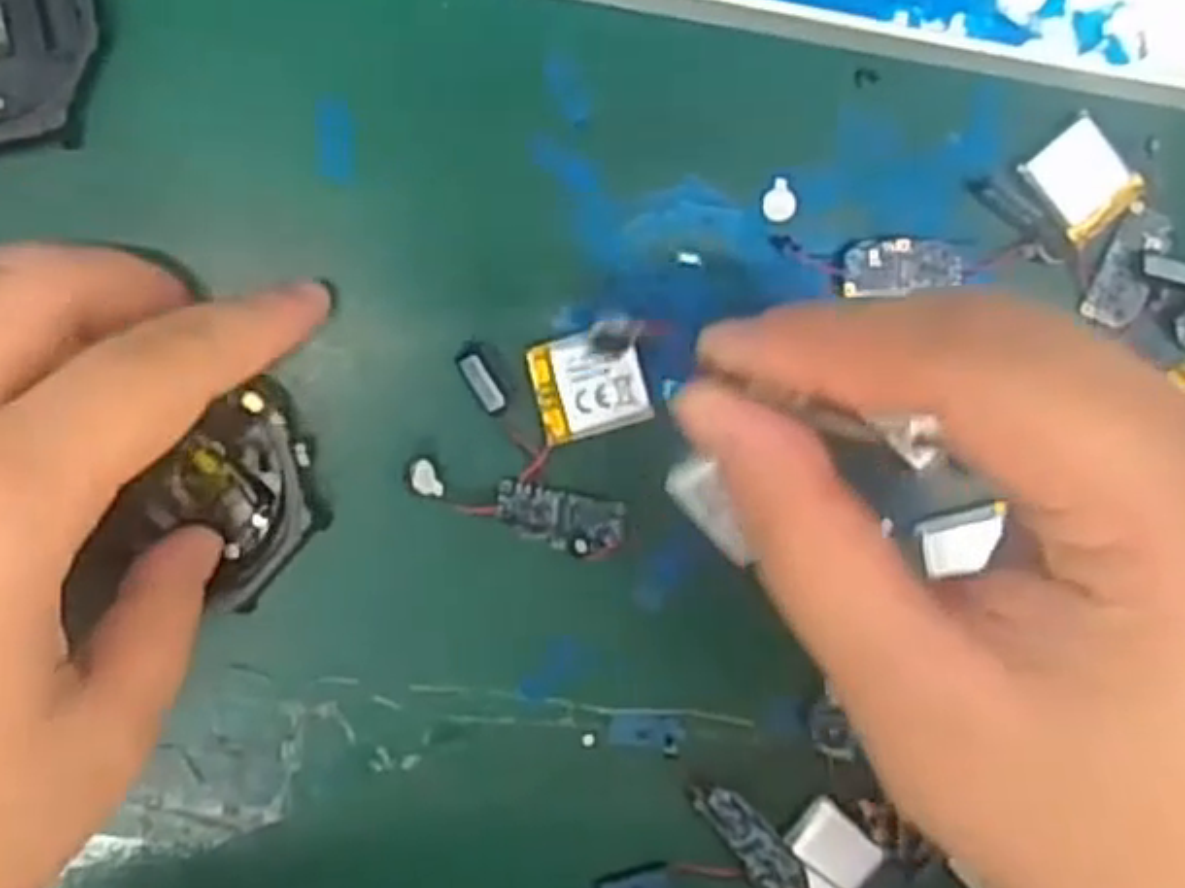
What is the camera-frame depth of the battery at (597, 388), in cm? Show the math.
Edges: (533, 399), (643, 368)
Real span parallel to the image plane ≈ 2.4 cm
Span in the image = √((643 - 533)² + (399 - 368)²) = 114 px
Focal length ≈ 1250 px
Distance = focal length × real span / span in the image = 1250 × 2.4 / 114 = 26.3 cm
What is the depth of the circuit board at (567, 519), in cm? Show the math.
Edges: (492, 501), (623, 537)
Real span parallel to the image plane ≈ 2.9 cm
Span in the image = √((623 - 492)² + (537 - 501)²) = 136 px
Distance = focal length × real span / span in the image = 1250 × 2.9 / 136 = 26.7 cm
